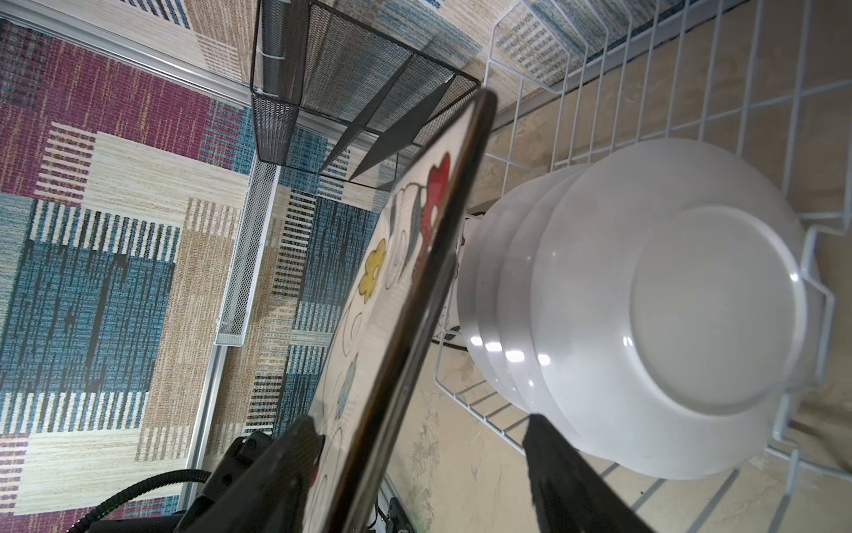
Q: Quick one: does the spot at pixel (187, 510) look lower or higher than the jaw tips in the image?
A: The spot at pixel (187, 510) is lower in the image.
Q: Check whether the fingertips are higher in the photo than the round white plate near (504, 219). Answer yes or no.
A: No.
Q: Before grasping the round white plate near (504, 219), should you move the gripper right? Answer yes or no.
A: yes
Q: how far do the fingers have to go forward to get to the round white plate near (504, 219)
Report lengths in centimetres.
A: That'd be 15.2 centimetres.
